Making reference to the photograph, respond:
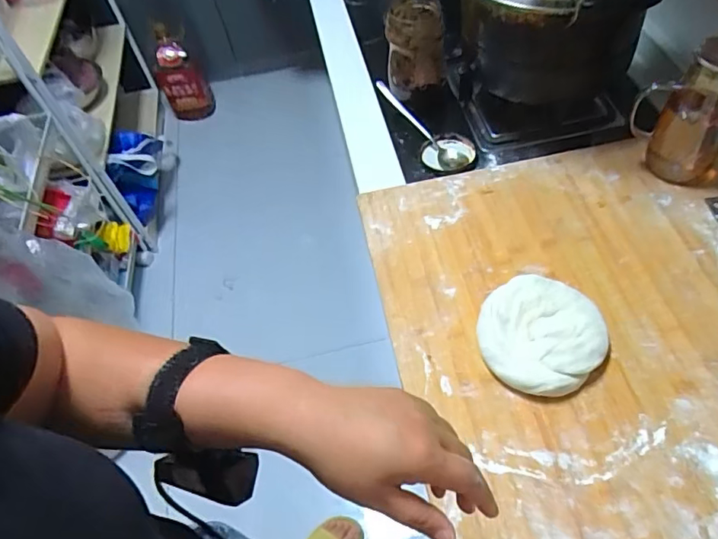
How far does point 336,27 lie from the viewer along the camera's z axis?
1134mm

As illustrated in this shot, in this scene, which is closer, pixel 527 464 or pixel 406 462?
pixel 406 462

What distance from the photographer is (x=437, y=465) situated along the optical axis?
12.28 inches

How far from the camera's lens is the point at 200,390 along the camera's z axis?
0.341 m

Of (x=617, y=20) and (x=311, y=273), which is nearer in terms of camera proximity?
(x=617, y=20)

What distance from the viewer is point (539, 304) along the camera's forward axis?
581 millimetres

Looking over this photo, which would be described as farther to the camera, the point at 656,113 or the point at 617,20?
the point at 656,113

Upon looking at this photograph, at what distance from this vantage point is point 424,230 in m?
0.706

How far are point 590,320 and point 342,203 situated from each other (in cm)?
190.7

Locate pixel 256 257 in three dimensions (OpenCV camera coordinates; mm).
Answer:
(-477, -57, 2611)

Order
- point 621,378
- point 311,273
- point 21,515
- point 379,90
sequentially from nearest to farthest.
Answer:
point 21,515 → point 621,378 → point 379,90 → point 311,273

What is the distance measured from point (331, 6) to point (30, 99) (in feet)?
2.312

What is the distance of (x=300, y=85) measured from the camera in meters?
2.135

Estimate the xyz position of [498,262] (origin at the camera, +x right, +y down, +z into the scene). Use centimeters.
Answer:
(18.0, -0.9, 66.7)

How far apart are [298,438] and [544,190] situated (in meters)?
0.527

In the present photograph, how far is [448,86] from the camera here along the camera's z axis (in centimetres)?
83.4

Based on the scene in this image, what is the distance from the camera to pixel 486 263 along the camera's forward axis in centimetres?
66.0

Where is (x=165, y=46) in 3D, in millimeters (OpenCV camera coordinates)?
(-633, -743, 1864)

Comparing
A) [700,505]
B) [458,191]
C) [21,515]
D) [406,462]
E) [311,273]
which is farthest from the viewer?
[311,273]

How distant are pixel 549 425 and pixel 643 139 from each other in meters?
0.440

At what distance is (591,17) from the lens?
0.584 m

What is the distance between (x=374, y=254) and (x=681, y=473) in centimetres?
41.4

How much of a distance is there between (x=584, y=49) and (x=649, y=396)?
42.1 cm
